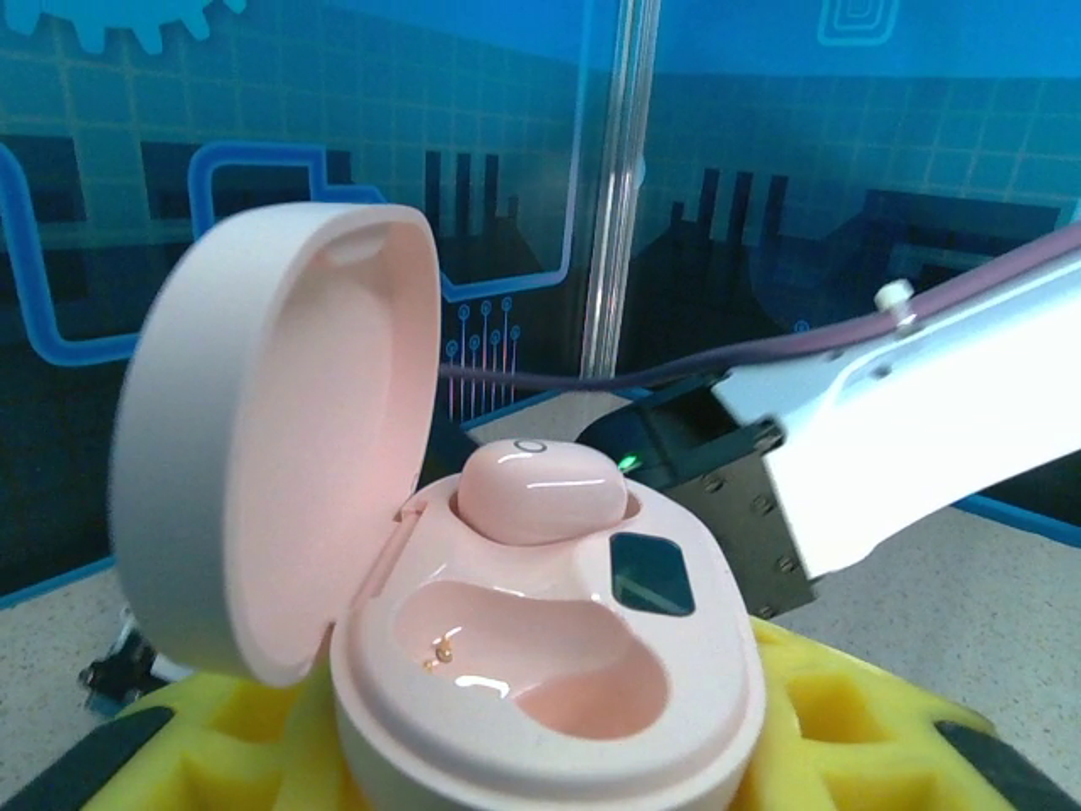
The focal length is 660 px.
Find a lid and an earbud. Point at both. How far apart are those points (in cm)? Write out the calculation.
Lid: pixel (211, 558), depth: about 4.5 cm
Earbud: pixel (527, 490), depth: about 8.0 cm
Gap across the image: about 2.1 cm
Depth gap = 8.0 - 4.5 = 3.5 cm
Total distance = sqrt(gap across the image^2 + depth gap^2) = sqrt(2.1^2 + 3.5^2) = 4.1 cm
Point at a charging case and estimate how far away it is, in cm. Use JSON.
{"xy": [306, 570], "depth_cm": 6.6}
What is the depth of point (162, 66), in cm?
44.9
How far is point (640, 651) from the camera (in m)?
0.062
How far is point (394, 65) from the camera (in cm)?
59.0
